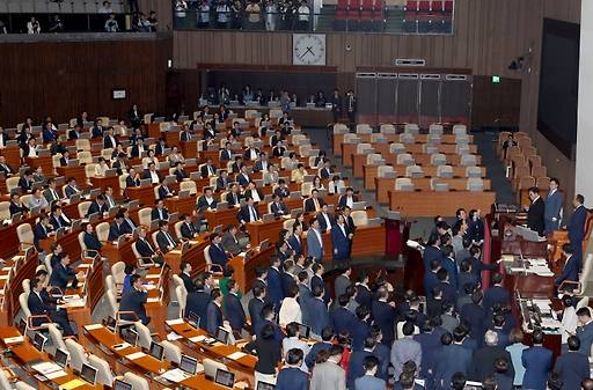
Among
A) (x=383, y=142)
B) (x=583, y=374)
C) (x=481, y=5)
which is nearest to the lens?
(x=583, y=374)

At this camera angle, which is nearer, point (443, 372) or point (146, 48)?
point (443, 372)

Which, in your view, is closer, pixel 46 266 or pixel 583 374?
pixel 583 374

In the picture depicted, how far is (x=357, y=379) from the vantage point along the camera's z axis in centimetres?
1135

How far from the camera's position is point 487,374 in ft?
38.4

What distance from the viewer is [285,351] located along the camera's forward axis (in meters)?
12.6

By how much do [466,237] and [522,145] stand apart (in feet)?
37.1

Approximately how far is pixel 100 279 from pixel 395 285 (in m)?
5.52

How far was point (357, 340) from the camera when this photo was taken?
13355mm

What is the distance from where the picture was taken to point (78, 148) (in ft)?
89.1

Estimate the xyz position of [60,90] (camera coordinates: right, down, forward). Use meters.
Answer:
(-7.20, -3.18, 31.14)

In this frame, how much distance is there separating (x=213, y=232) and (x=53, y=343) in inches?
221

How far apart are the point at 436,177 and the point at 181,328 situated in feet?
40.3

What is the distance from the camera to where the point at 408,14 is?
35.3 metres

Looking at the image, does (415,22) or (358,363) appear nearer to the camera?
(358,363)

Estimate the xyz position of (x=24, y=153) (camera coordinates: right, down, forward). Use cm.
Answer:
(-682, -105, 2559)

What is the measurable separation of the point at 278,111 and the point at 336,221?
47.9 feet

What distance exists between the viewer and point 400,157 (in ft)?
89.1

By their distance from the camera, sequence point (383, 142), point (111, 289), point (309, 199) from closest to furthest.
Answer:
point (111, 289) < point (309, 199) < point (383, 142)

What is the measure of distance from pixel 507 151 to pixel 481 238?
10.5 metres

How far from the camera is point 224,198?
21.7m

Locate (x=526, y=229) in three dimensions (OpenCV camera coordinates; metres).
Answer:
(4.11, 0.62, 18.10)

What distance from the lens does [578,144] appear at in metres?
20.9
